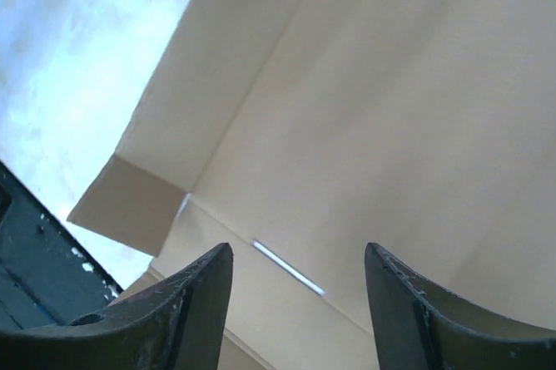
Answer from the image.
So is the box @ x=434, y=128 left of the fingers, or right of them?
[1] right
[2] left
-> 1
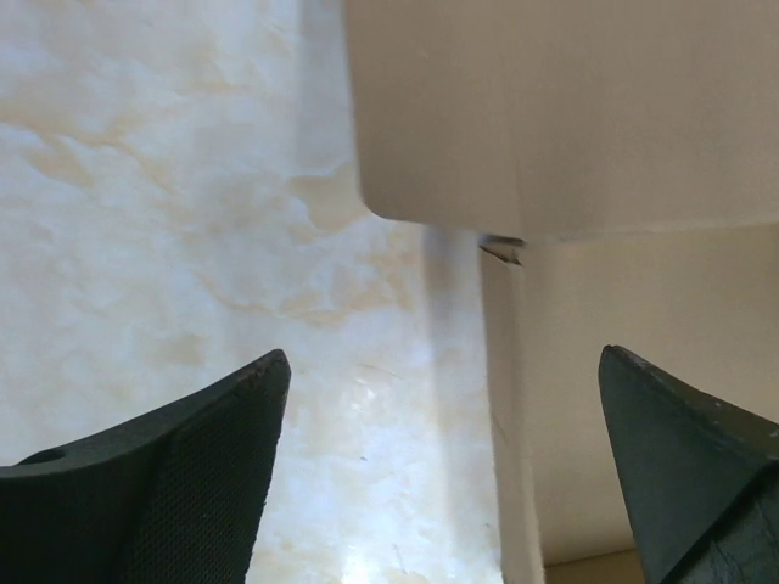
So is the box @ x=690, y=151 left of the fingers, or right of them?
[1] left
[2] right
-> 2
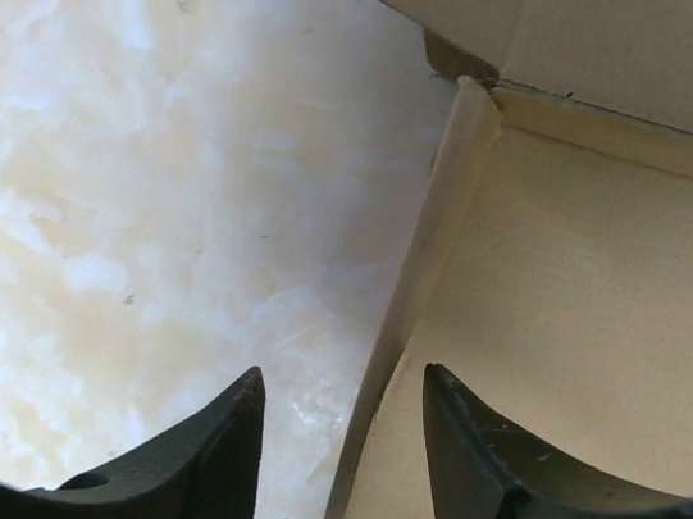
So is the box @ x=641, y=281 left of the fingers, or right of them?
[1] right
[2] left
-> 1
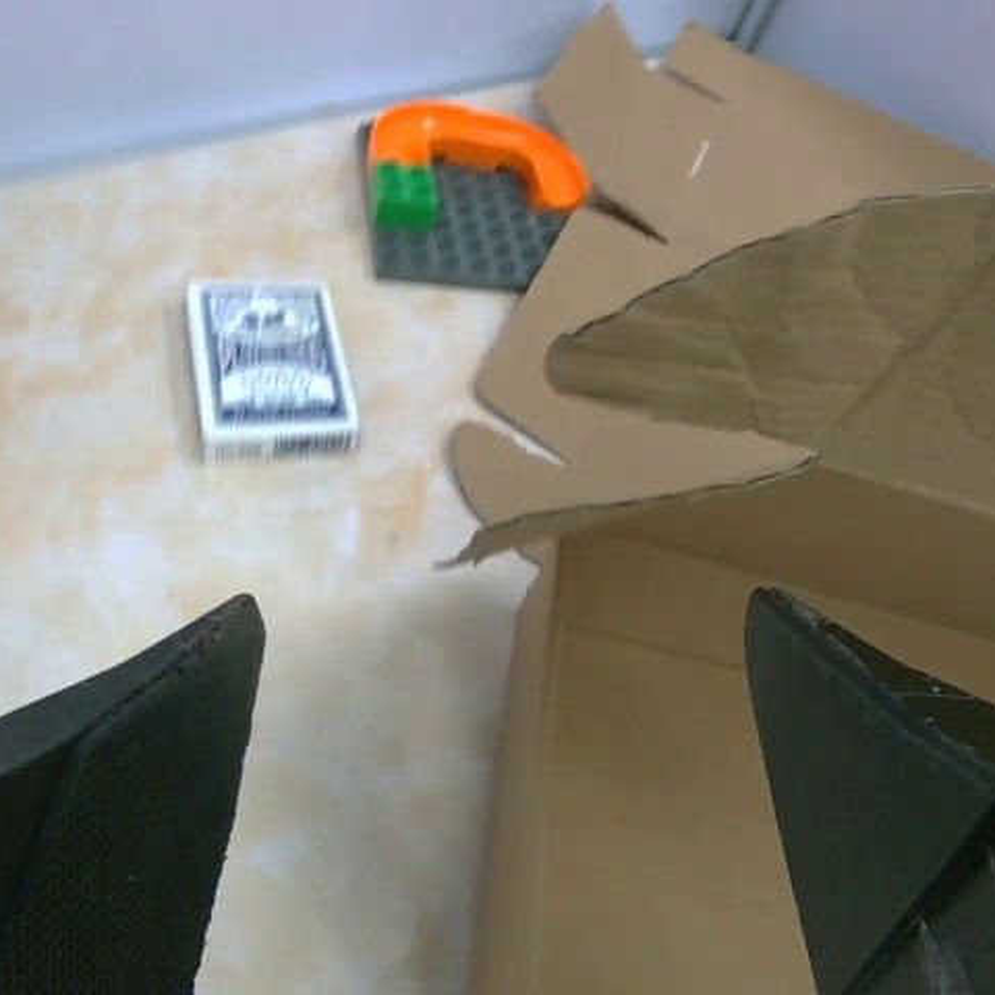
So is the grey card pack left of the fingers, or right of them?
[1] right
[2] left
-> 2
